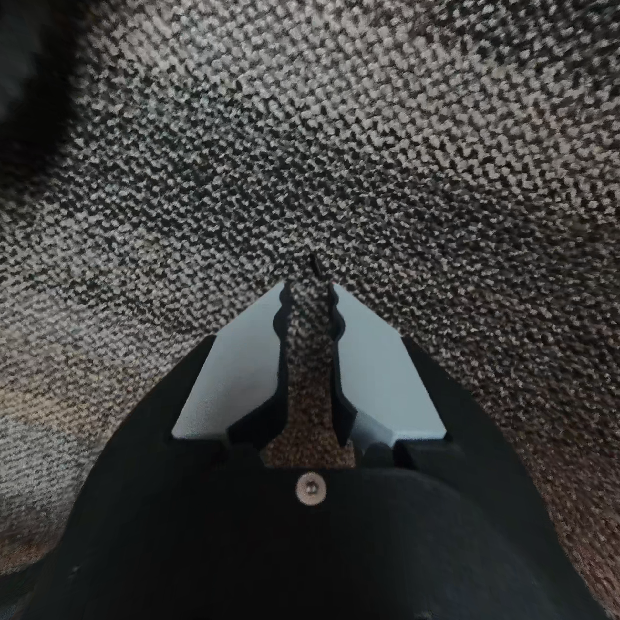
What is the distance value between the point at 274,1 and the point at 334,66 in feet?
0.14

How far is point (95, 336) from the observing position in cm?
20.5

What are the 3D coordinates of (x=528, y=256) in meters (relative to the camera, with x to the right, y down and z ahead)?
(0.134, -0.033, 0.160)

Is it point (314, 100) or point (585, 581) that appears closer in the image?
point (314, 100)

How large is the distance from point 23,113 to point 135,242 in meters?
0.10

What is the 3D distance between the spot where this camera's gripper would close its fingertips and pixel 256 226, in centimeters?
5.6

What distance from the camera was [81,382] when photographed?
0.712 feet

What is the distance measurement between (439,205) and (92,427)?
32.4 centimetres

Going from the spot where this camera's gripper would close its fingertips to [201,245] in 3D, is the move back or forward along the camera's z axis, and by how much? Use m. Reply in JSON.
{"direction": "forward", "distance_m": 0.025}

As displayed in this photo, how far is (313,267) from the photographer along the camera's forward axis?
175mm

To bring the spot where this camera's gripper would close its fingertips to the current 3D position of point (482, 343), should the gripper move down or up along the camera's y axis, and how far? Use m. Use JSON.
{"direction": "down", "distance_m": 0.037}

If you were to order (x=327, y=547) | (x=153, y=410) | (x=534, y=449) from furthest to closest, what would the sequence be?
(x=534, y=449)
(x=153, y=410)
(x=327, y=547)

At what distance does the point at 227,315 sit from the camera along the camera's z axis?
0.19 m

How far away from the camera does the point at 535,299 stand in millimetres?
166

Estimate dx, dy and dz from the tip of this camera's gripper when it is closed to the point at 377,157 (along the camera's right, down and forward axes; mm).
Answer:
(40, -76, 1)

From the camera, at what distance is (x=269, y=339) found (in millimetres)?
93

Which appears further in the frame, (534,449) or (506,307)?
(534,449)

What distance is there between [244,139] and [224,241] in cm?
6.2

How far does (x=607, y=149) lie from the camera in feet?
0.46

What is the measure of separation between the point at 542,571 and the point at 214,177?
0.663ft

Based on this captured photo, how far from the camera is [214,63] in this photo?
148mm

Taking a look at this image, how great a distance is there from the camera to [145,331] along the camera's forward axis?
0.20 m

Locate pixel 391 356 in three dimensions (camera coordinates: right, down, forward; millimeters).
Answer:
(27, 15, 86)

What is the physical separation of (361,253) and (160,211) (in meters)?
0.14

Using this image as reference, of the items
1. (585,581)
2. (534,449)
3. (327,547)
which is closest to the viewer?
(327,547)

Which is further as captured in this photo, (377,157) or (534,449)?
(534,449)

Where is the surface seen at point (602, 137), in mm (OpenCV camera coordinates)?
(157, -93, 140)
